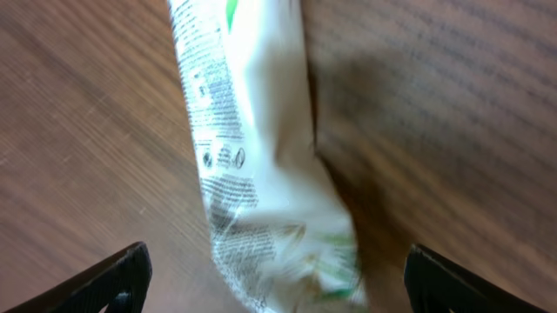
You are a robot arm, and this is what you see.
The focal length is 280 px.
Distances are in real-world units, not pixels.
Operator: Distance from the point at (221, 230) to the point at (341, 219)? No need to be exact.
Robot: approximately 5 centimetres
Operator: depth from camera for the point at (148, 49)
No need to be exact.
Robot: approximately 15 centimetres
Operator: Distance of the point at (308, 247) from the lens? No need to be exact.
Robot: approximately 11 centimetres
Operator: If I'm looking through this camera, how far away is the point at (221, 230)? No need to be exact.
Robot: approximately 11 centimetres
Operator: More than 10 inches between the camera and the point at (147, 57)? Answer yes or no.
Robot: no
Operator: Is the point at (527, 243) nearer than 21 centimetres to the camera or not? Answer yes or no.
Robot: yes
